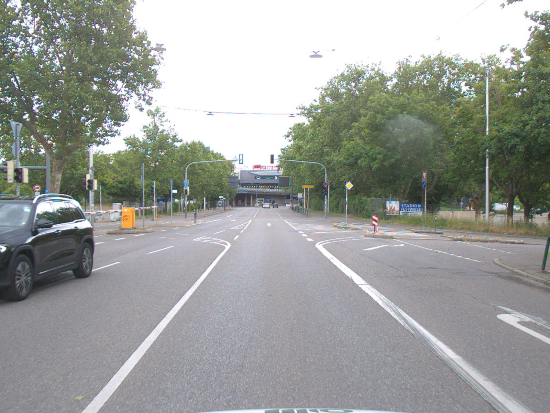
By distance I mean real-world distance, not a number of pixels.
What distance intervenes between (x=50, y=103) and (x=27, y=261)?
2579cm

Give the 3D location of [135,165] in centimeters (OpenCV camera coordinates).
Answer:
(-1629, -460, 6476)

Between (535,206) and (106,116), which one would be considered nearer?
(106,116)

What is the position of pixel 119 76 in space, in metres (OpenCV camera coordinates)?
(-9.59, -7.60, 34.23)

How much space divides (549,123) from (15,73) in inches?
1237

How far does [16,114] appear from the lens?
1313 inches

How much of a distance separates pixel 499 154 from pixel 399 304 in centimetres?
4130

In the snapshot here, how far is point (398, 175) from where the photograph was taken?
49962 millimetres

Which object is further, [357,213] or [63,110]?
[357,213]

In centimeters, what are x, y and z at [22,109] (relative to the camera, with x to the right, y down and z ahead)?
(-1512, -554, 3336)

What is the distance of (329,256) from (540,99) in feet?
87.0

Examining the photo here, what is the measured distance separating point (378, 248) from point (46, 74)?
2198 cm

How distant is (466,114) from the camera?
149ft

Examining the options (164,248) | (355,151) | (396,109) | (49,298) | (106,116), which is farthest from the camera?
(355,151)

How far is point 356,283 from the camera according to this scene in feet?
35.3

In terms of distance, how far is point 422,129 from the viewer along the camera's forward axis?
150ft

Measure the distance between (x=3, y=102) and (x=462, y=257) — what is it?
25329 millimetres

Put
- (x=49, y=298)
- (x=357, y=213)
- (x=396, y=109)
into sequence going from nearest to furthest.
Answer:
(x=49, y=298), (x=396, y=109), (x=357, y=213)

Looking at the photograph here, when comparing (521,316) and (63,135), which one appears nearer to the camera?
(521,316)

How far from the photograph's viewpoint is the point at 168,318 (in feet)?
24.4

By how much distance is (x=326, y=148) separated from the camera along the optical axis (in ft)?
208

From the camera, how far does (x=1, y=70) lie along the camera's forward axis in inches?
1131

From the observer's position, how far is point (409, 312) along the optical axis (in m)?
7.95
